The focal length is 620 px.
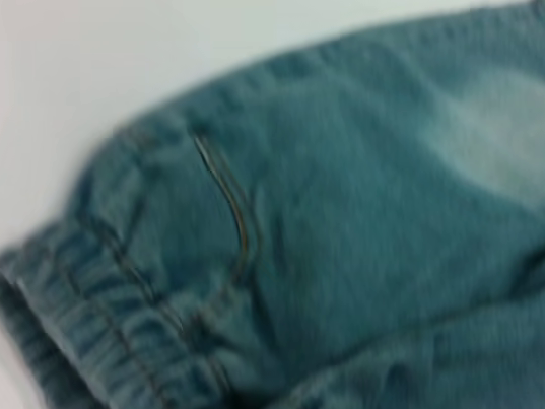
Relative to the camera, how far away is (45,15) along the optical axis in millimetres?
346

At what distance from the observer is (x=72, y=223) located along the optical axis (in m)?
0.25

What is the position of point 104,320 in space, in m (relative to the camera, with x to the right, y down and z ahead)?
(-0.064, 0.044, 0.233)

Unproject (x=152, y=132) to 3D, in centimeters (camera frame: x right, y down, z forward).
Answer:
(-6.1, -3.7, 31.4)

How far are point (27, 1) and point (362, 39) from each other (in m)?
0.21

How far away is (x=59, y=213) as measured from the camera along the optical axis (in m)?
0.27

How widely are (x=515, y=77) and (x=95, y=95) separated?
0.31 metres

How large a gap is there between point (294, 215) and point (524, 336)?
131 mm

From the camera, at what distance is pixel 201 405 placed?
22.9cm

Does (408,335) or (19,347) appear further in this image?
(408,335)

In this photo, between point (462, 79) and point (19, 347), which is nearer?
point (19, 347)

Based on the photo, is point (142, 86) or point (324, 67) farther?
point (324, 67)

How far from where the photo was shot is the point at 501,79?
462mm

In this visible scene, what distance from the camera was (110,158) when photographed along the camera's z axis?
0.29m

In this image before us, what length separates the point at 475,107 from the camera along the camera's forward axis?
430 mm

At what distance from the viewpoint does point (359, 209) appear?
1.100 feet

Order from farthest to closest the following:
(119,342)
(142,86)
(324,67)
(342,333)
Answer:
1. (324,67)
2. (142,86)
3. (342,333)
4. (119,342)

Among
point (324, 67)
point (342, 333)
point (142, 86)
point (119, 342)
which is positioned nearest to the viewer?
point (119, 342)

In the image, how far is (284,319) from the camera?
0.912 feet

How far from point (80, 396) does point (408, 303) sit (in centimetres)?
16.2

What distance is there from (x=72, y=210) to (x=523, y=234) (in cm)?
25.5

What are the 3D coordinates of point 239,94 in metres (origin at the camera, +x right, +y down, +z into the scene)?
(-0.019, -0.063, 0.356)

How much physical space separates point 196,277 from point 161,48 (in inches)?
6.23
